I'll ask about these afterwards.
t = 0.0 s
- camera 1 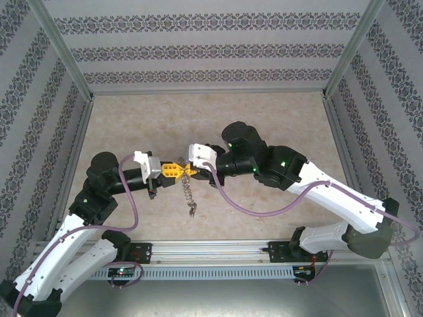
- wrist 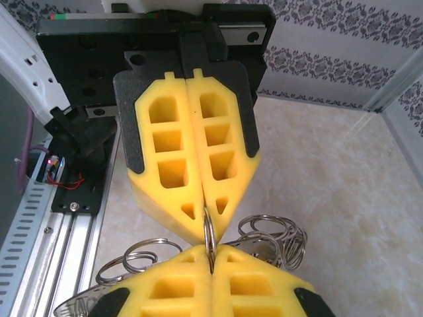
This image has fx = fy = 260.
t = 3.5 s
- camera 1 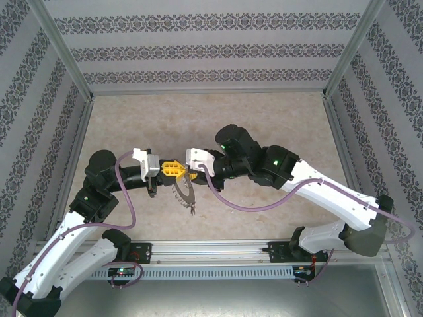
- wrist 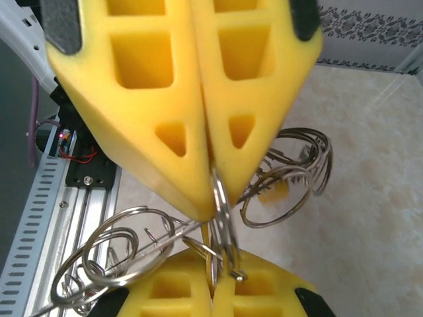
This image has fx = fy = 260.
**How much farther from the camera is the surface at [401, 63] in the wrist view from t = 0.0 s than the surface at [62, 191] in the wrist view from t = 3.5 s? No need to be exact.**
12 inches

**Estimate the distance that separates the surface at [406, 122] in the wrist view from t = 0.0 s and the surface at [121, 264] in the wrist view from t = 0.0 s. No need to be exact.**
32 inches

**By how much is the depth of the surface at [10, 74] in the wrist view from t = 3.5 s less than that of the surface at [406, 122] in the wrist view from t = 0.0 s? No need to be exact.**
9 inches

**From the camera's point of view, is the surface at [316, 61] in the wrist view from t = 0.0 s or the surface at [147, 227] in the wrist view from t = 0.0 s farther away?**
the surface at [316, 61] in the wrist view from t = 0.0 s

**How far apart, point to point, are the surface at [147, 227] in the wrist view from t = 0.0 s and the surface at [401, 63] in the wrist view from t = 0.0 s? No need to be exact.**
30 inches

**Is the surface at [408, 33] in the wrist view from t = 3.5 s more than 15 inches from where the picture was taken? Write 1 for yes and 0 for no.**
1

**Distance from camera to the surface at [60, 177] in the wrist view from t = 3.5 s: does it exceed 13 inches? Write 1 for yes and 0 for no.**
1

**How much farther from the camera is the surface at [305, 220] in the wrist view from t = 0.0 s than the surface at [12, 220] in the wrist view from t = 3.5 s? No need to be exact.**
5 inches

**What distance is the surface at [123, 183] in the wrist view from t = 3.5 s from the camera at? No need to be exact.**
17 inches

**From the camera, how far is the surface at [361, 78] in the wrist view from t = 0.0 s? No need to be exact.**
29 inches

